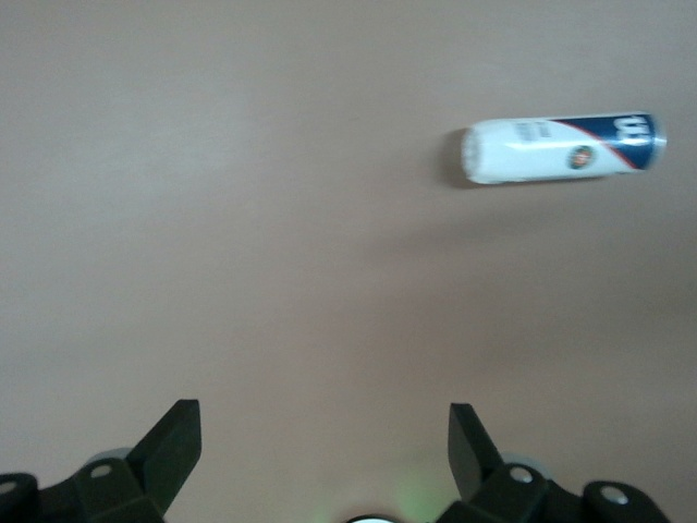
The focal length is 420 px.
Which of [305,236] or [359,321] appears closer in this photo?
[305,236]

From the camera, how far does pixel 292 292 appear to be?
1.895 feet

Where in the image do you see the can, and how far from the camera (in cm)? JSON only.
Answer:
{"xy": [561, 148], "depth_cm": 47.7}

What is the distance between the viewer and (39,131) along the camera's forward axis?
504 millimetres

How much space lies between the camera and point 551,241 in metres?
0.585

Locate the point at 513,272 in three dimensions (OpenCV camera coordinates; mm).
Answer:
(227, 9, 593)

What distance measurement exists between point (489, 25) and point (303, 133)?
26.0cm

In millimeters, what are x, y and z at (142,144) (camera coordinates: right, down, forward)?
(-258, -150, 515)

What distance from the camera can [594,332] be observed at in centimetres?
62.7

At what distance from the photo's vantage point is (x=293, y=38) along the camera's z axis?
496 mm

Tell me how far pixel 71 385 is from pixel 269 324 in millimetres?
295

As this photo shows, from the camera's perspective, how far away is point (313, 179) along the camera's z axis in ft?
1.772

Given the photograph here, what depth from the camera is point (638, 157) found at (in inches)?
19.22

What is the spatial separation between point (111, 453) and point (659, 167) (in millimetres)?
834

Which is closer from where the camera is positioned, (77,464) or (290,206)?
(290,206)

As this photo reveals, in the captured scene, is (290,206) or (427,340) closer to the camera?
(290,206)

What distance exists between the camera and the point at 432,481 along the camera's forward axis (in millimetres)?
677

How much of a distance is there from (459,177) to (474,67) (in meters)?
0.134
